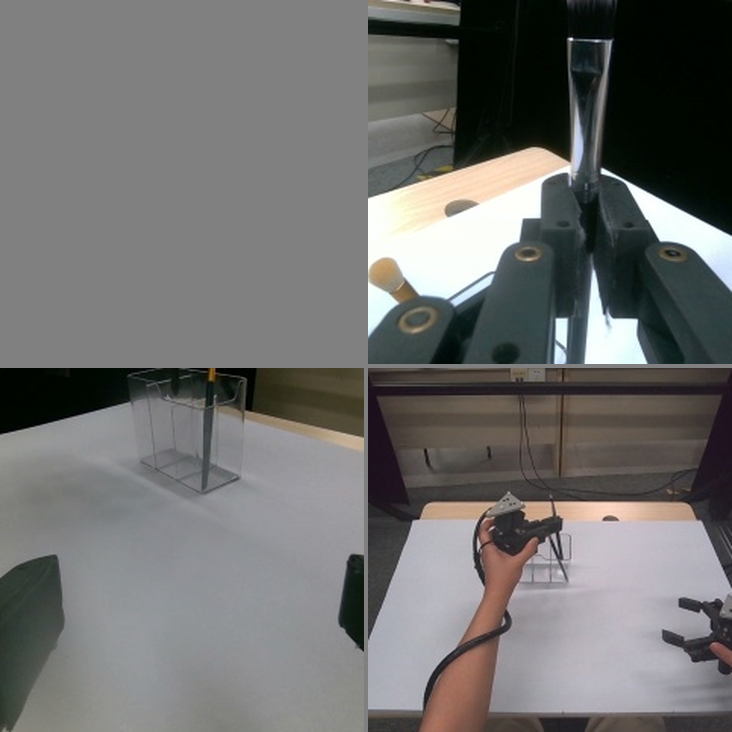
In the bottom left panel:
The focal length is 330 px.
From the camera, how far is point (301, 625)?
8.0 inches

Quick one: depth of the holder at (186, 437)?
12.4 inches

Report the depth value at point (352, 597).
3.2 inches

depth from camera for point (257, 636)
7.8 inches

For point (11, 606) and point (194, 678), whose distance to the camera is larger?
point (194, 678)

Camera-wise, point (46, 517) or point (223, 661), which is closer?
point (223, 661)

